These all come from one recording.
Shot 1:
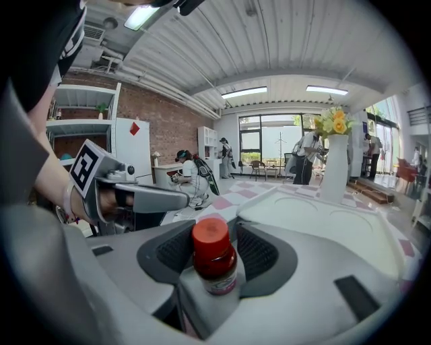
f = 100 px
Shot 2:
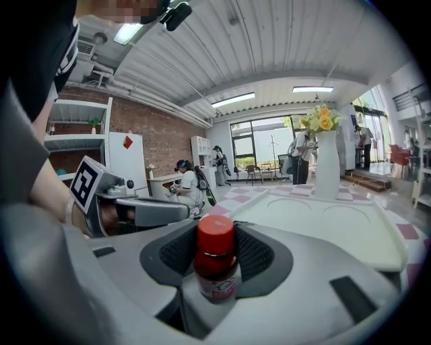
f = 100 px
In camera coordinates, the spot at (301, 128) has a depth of eleven feet.
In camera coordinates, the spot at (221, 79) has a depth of seven feet.
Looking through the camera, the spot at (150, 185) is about seven feet away.
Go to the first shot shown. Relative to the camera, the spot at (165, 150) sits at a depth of eight feet.
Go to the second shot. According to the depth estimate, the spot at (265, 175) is thirteen feet from the camera.
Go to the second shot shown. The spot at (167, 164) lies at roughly nine feet from the camera.
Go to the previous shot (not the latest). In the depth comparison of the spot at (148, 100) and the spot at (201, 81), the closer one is the spot at (148, 100).
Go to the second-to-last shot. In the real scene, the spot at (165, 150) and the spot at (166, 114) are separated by three feet, point to point.
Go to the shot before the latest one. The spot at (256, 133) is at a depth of thirteen feet.
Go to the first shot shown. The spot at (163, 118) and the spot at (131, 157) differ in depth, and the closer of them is the spot at (131, 157).
